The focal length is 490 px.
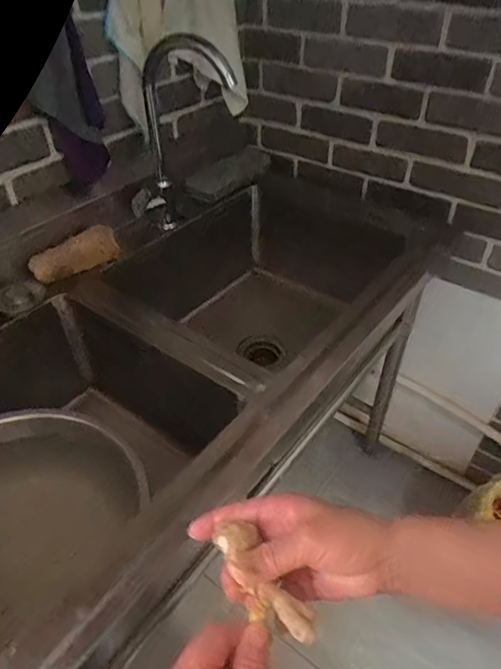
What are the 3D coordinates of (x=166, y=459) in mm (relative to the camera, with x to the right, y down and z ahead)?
(-166, 247, 973)

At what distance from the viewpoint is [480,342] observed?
120.8cm

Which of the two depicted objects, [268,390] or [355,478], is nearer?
[268,390]

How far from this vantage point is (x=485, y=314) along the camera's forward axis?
3.805 ft

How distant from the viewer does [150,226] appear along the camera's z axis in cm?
103.4

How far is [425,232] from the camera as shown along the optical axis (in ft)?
3.538

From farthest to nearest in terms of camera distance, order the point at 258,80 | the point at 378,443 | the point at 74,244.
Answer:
the point at 378,443
the point at 258,80
the point at 74,244

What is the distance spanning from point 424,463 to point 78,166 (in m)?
1.235

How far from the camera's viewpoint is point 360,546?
0.333 m

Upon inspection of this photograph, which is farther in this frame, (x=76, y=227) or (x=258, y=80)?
(x=258, y=80)

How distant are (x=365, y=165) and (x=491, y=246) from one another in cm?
35.4

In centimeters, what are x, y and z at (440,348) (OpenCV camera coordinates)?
(49.8, 3.7, 128.6)

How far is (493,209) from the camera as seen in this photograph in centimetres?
106.7

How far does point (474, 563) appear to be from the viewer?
337 mm

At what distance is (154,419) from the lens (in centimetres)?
89.8

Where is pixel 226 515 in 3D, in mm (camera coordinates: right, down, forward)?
(-18, 140, 380)

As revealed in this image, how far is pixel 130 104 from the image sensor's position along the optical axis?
0.986 m

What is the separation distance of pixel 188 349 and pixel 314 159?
0.807m

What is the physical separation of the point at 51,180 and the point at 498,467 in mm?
1304

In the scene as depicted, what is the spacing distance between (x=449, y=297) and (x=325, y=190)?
415mm

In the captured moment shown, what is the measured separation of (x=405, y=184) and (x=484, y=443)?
0.723m

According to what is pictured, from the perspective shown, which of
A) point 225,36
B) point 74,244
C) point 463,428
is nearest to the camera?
point 74,244

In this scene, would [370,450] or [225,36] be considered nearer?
[225,36]
